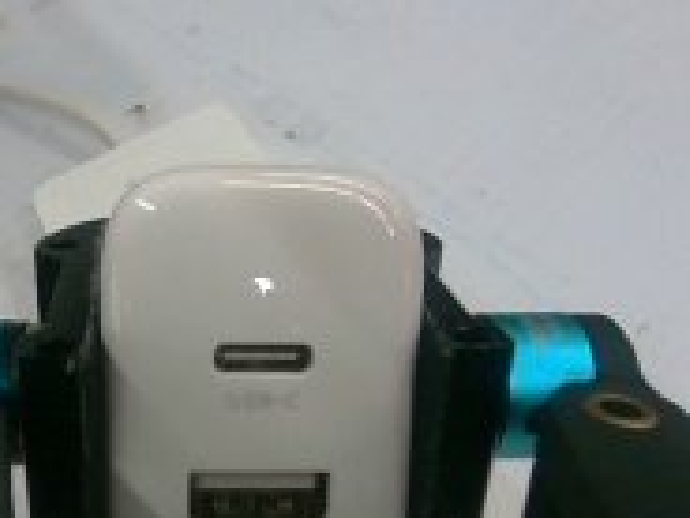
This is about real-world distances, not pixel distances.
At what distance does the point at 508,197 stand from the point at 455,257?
3.3 centimetres

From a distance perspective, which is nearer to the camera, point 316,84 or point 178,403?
point 178,403

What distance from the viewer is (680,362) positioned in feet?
0.903

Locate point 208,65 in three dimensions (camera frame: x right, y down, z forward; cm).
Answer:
(-6.5, -9.0, 38.3)

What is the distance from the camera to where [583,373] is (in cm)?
9.8

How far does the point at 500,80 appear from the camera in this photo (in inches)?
14.15

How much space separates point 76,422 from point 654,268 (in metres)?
0.251

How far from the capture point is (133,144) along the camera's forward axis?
0.311 metres

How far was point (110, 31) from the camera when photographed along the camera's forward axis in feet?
1.335

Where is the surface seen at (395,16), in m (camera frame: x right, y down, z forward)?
(0.020, -0.108, 0.391)

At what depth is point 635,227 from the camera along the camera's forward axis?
308 millimetres

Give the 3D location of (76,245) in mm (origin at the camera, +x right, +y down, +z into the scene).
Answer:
(-35, -2, 103)

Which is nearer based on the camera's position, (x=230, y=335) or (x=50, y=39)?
(x=230, y=335)

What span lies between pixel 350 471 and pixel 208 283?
27mm

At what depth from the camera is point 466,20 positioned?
384 mm

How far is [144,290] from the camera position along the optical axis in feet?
0.287

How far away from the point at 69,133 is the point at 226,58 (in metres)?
0.081

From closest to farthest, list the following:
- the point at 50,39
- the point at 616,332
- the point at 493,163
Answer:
the point at 616,332 → the point at 493,163 → the point at 50,39

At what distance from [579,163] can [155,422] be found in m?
0.267

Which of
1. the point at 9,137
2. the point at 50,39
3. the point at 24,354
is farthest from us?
the point at 50,39

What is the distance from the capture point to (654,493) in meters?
0.072

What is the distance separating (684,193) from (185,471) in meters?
0.266
